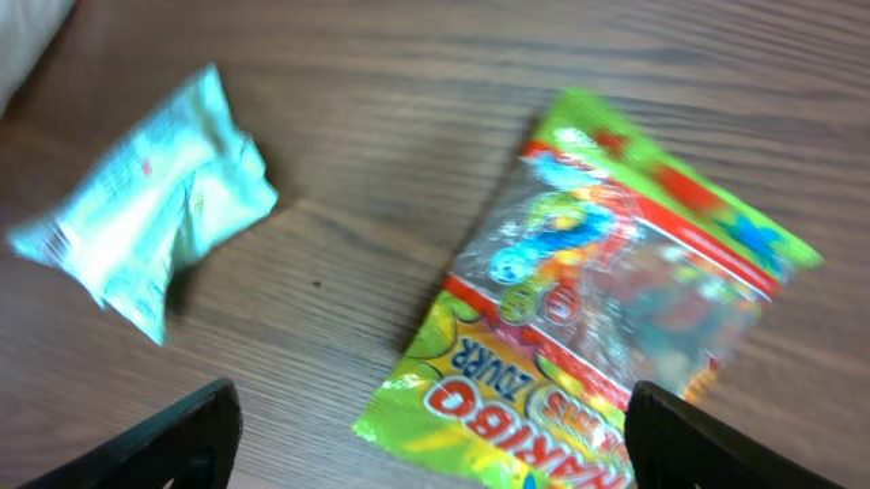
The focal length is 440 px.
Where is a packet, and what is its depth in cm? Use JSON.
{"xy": [177, 190], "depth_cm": 19.3}
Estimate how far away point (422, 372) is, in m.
0.195
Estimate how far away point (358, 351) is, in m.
0.237
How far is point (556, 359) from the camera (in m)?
0.198
